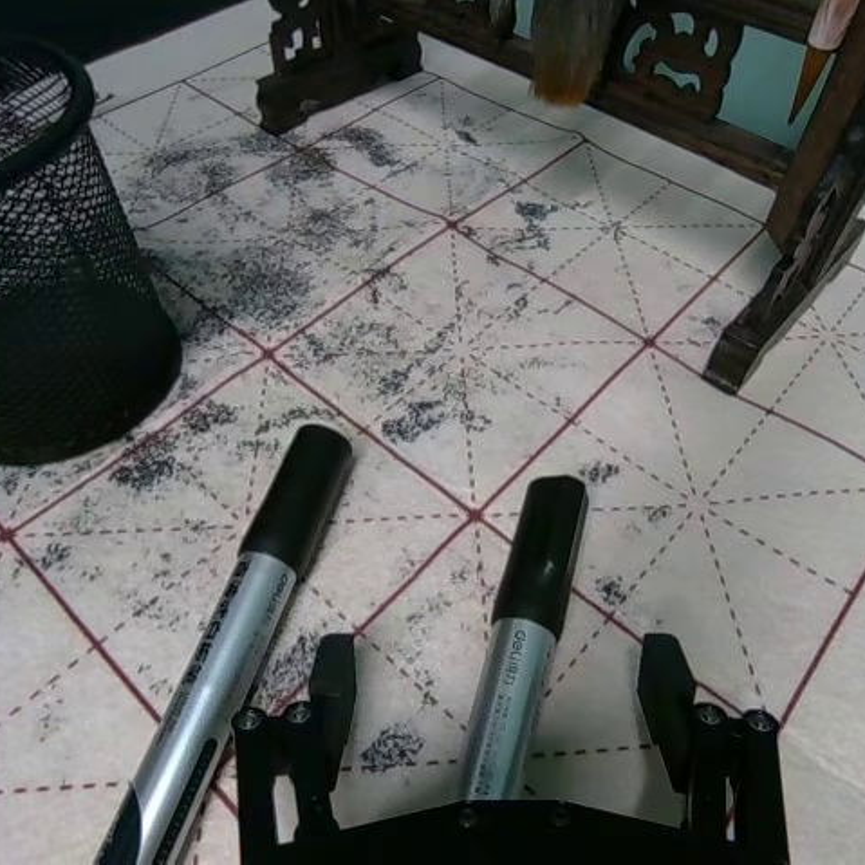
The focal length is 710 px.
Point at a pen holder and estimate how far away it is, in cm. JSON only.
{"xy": [17, 269], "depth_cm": 18.2}
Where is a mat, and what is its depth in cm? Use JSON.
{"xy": [759, 448], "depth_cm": 23.8}
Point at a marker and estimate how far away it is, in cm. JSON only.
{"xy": [526, 578], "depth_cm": 18.8}
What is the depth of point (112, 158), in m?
0.34
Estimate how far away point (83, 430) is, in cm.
22.6
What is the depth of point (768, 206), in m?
0.33
